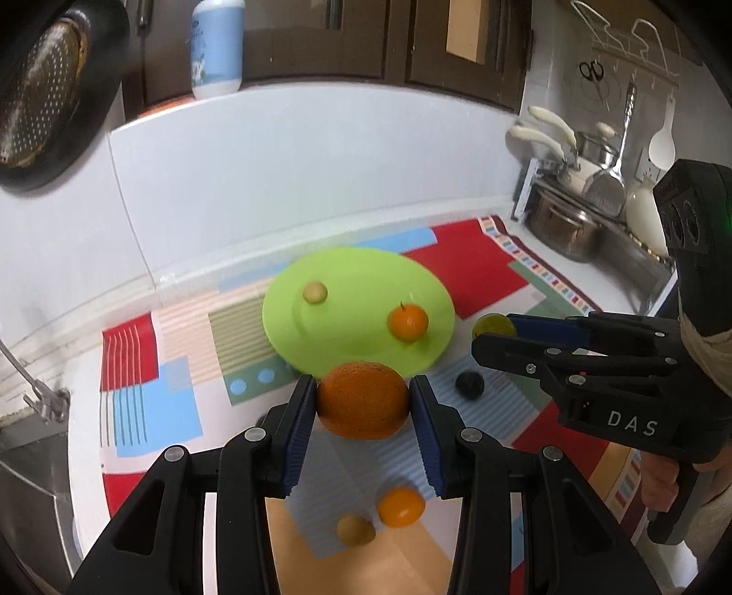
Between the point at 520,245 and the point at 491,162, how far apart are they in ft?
0.577

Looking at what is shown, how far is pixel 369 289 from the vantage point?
1.161 ft

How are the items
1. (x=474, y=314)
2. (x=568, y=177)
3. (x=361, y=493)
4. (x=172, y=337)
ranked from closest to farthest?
(x=361, y=493) → (x=172, y=337) → (x=474, y=314) → (x=568, y=177)

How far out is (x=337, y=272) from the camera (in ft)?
1.209

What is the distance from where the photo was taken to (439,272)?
15.65 inches

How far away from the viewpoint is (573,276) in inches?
17.13

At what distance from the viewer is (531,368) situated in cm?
10.7

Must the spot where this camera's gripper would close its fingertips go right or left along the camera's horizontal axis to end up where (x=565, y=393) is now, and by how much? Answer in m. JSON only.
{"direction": "right", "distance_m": 0.073}

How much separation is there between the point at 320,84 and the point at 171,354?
360 mm

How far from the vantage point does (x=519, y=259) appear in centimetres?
45.1

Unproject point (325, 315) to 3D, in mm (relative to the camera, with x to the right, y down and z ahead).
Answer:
(-42, 5, 321)

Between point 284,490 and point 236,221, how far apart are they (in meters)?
0.318

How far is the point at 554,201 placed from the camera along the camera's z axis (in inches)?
17.44

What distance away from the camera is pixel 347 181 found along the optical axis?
350 millimetres

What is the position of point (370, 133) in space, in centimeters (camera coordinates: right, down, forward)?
(1.0, -23.1, 31.6)

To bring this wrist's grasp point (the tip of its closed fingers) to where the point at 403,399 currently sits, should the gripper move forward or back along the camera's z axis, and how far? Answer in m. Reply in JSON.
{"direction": "back", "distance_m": 0.019}

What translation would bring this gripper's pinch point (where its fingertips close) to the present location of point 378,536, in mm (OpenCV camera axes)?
(12, 137, 33)

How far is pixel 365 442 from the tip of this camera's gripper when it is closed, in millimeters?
120

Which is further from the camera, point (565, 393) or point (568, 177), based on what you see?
point (568, 177)

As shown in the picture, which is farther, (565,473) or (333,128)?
(333,128)

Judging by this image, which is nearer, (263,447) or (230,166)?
(263,447)

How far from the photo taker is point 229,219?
300 mm

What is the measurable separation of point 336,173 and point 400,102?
5.33 inches

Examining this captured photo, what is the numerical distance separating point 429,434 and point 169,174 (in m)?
0.326

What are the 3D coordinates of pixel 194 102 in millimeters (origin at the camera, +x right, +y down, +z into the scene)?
(-172, -213, 188)

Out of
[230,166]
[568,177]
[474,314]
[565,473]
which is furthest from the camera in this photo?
[568,177]

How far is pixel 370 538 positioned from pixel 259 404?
154 millimetres
